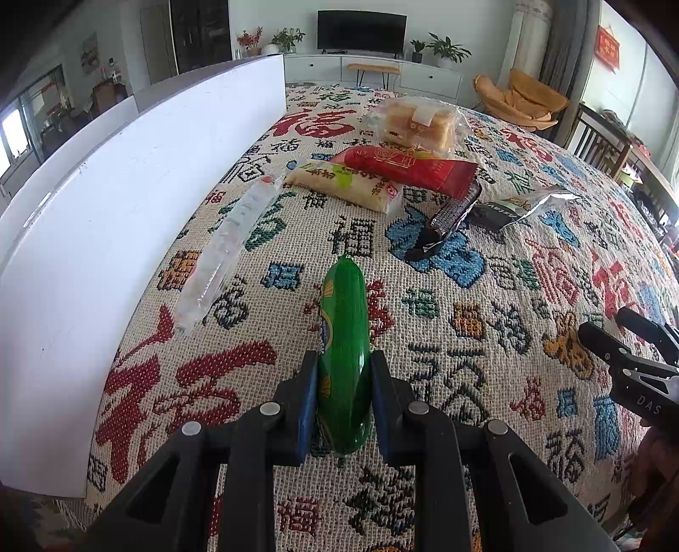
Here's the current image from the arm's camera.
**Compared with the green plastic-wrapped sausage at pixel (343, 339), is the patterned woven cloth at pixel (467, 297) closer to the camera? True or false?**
False

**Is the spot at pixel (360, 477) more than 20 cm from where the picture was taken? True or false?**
False

